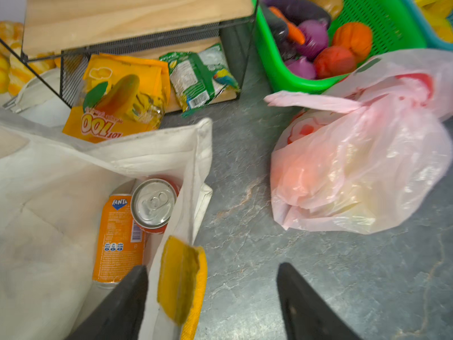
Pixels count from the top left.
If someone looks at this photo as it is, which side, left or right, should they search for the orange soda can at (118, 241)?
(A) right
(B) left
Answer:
(B) left
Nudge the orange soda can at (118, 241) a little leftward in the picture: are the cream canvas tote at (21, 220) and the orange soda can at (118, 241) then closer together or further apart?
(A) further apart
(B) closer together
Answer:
(B) closer together
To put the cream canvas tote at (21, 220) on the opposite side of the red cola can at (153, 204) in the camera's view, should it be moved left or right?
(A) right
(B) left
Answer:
(A) right
